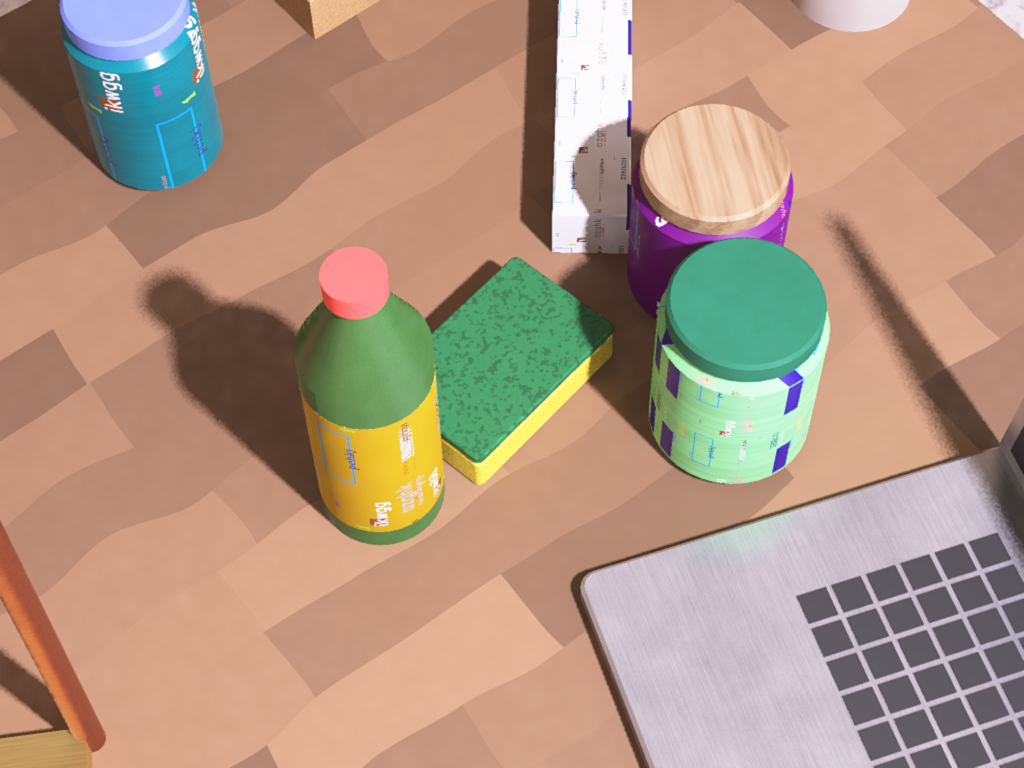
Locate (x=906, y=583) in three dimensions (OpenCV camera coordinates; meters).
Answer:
(0.199, 0.101, 1.003)

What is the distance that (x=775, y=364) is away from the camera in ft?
3.130

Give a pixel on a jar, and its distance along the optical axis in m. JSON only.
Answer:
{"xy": [703, 191], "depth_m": 1.017}

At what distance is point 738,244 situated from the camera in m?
0.990

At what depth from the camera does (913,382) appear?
1.080 m

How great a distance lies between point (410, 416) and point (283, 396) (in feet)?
0.534

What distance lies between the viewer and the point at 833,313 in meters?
1.105

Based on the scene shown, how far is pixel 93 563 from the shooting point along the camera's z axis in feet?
3.373

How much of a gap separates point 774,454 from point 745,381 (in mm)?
77

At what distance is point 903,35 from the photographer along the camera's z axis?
3.973ft

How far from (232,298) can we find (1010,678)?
46.6 centimetres

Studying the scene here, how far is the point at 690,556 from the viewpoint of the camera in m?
1.013

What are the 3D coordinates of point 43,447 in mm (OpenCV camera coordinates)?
(-251, 34, 1065)

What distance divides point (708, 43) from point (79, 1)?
380mm

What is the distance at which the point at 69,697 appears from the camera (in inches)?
36.11

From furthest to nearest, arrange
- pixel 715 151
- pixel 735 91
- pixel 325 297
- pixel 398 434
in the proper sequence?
pixel 735 91 → pixel 715 151 → pixel 398 434 → pixel 325 297

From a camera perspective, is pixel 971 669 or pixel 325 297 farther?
pixel 971 669

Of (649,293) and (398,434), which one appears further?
(649,293)
